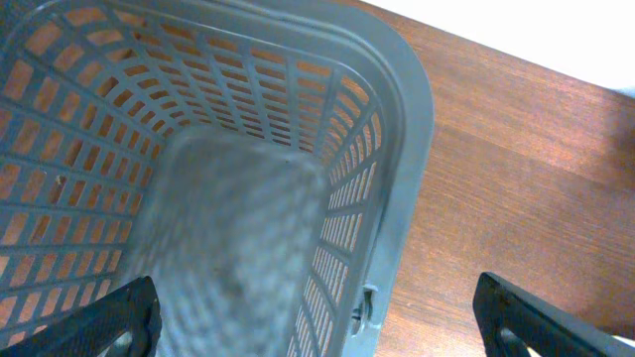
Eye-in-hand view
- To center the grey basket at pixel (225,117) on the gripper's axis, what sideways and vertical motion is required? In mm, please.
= 112 left, 31 down
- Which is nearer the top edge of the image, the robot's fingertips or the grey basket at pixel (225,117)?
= the grey basket at pixel (225,117)
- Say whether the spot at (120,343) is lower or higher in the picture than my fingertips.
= lower
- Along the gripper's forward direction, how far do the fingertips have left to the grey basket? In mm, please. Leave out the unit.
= 310
